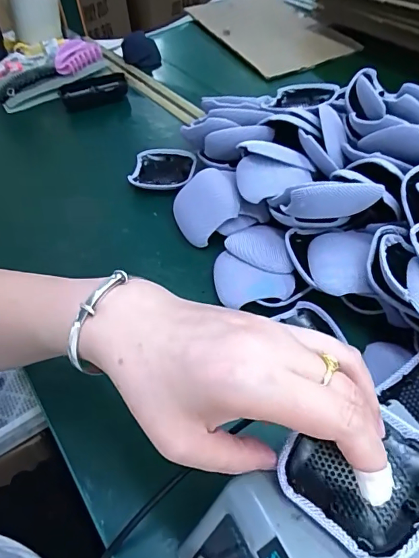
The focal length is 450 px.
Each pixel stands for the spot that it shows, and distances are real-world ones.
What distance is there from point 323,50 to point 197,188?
1.752ft

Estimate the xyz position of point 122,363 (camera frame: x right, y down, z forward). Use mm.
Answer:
(-45, 43, 225)

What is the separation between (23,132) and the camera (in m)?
0.755

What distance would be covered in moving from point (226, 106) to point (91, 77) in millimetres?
334

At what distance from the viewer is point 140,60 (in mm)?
799

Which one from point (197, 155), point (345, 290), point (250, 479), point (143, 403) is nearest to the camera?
point (143, 403)

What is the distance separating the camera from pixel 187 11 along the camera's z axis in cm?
103.0

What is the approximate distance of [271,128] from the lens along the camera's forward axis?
51.1 cm

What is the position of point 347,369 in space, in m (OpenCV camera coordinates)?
(0.069, 0.045, 0.228)

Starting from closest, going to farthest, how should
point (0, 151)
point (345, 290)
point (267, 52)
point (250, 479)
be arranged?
1. point (250, 479)
2. point (345, 290)
3. point (0, 151)
4. point (267, 52)

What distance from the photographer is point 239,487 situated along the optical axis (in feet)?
0.820

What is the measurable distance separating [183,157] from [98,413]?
346mm

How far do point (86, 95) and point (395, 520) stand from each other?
70.6 cm

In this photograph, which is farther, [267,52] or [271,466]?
[267,52]

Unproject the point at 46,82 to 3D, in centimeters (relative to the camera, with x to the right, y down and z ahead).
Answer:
(-26.8, -32.2, 72.3)

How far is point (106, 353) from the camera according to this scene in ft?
0.754

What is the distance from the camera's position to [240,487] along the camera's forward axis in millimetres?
250

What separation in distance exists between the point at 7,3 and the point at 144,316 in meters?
0.868

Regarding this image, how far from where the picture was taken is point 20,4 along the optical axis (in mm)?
814

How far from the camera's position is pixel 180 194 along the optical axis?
0.521 metres

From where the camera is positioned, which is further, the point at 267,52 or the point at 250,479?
the point at 267,52

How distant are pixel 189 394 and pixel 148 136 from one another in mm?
524
